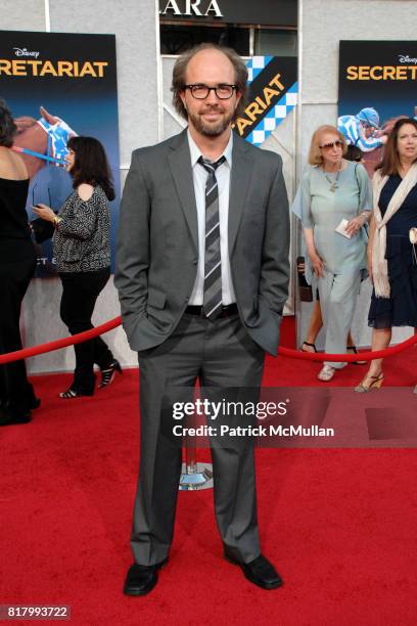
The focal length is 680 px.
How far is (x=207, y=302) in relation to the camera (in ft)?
7.15

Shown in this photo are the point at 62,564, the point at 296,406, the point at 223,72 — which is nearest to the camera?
the point at 223,72

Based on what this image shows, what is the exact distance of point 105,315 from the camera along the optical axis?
518 centimetres

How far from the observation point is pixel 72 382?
5.00 meters

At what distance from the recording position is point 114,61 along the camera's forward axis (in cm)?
482

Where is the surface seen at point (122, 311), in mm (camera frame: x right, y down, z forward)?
(-290, -5, 2283)

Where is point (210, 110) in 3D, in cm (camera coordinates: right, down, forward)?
(0, -61, 205)

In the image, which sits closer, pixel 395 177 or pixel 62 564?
pixel 62 564

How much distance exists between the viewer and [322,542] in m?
2.69

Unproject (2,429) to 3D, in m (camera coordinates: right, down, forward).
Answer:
(-1.23, 0.69, 4.05)

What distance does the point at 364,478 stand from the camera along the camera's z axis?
3.28 meters

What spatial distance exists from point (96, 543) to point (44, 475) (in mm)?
784

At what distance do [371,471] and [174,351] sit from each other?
1.60m

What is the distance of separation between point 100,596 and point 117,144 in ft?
11.2

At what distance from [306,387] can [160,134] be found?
6.91 feet

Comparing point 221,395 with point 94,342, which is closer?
point 221,395

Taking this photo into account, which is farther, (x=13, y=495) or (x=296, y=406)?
(x=296, y=406)

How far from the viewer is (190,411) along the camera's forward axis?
7.57 ft

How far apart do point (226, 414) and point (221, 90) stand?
3.42ft

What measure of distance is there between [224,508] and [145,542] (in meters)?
0.30

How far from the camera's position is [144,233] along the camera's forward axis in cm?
217

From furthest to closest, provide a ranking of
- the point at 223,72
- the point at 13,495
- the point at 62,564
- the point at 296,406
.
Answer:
the point at 296,406
the point at 13,495
the point at 62,564
the point at 223,72

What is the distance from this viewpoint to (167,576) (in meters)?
2.46
